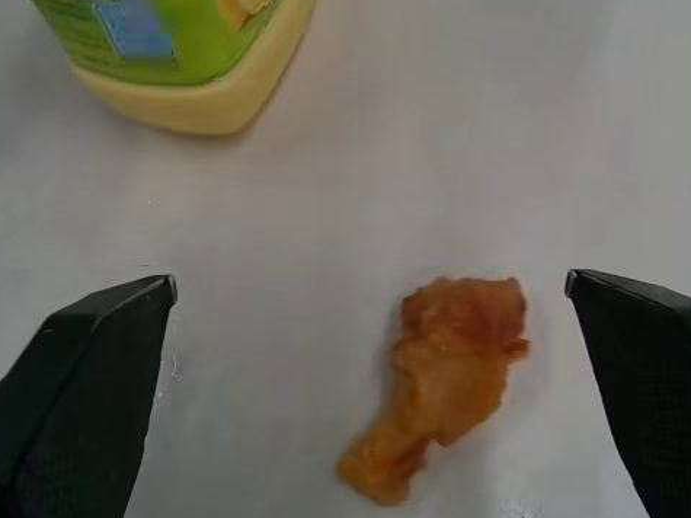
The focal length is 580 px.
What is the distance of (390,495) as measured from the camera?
6.14 inches

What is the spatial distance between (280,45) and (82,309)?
14.3 cm

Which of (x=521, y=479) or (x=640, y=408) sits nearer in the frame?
(x=640, y=408)

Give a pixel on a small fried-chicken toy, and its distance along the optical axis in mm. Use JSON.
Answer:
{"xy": [437, 381], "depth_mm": 157}

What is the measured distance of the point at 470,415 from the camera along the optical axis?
15.7 cm

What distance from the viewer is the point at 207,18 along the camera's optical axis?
16.0cm

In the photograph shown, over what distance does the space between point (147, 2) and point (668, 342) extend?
14.4 centimetres

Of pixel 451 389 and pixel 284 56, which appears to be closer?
pixel 451 389

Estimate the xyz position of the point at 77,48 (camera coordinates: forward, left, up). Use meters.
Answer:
(0.170, 0.080, 0.063)

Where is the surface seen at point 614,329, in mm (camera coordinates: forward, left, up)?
(89, -42, -11)

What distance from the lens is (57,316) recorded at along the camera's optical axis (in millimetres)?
75

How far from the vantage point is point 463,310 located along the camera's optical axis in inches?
6.35

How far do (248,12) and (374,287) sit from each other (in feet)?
0.308

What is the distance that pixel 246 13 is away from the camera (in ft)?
0.575

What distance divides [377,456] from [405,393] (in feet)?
0.060

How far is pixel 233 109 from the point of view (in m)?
0.190

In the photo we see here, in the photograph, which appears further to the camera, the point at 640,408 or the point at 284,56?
the point at 284,56

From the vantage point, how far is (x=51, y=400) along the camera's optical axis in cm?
6.2
